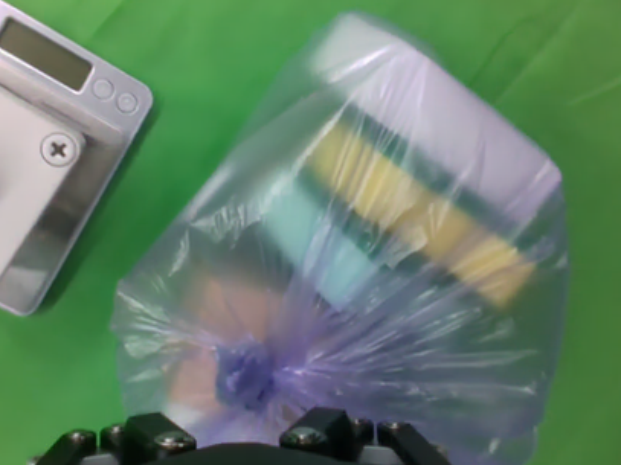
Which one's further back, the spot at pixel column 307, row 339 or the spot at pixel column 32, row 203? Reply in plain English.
Checking the spot at pixel column 307, row 339 against the spot at pixel column 32, row 203, the farther from the camera turns out to be the spot at pixel column 307, row 339.
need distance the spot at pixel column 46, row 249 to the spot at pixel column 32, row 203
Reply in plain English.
The estimated distance from the spot at pixel column 32, row 203 to the spot at pixel column 46, row 249 is 0.095 metres.
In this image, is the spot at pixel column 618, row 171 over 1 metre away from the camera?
no
